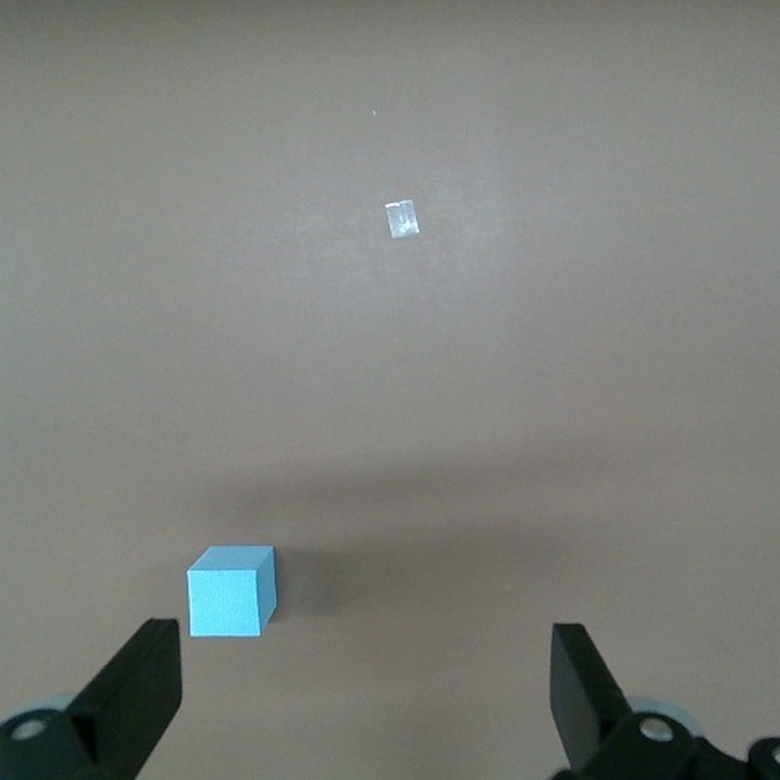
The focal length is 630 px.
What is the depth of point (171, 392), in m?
0.571
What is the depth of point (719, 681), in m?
0.601
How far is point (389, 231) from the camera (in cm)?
54.8
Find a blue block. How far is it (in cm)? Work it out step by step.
Location: (231, 584)
Opposite edges: (231, 546), (231, 636)
Span in pixels = 636 - 546 = 90 px
Real span: about 7.9 cm
Depth = focal length * real span / span in pixels = 630 * 7.9 / 90 = 55.3 cm
